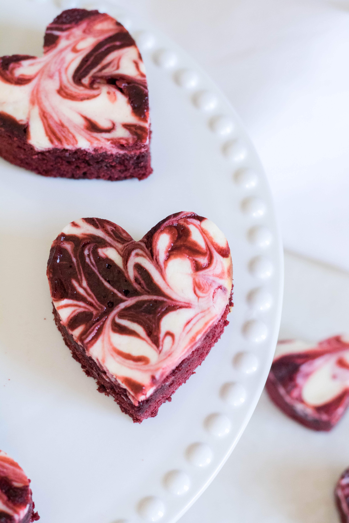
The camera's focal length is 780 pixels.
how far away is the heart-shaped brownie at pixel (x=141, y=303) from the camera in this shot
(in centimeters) Roughly 26.5cm
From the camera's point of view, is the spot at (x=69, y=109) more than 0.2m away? Yes
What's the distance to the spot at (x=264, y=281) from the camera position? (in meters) Roughly 0.293m
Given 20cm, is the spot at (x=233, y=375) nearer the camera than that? No
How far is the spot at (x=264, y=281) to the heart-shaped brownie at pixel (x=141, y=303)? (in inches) Roughly 2.1in
